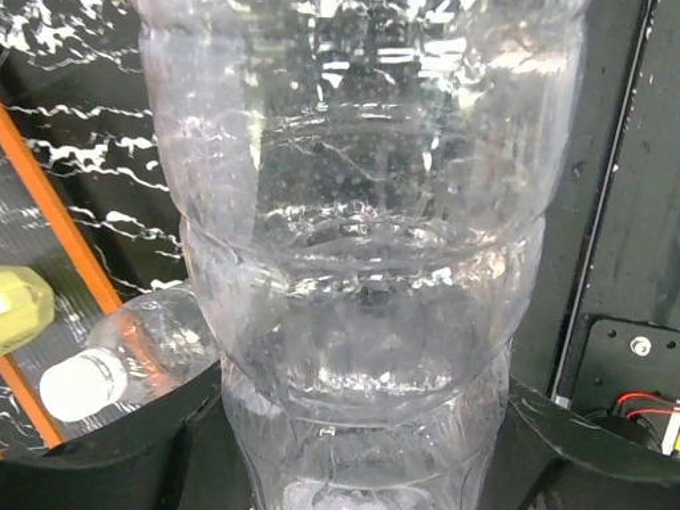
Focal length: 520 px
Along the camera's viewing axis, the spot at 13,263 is 0.543 meters out.
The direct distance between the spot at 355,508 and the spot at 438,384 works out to 0.031 meters.
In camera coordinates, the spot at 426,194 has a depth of 0.063 meters.
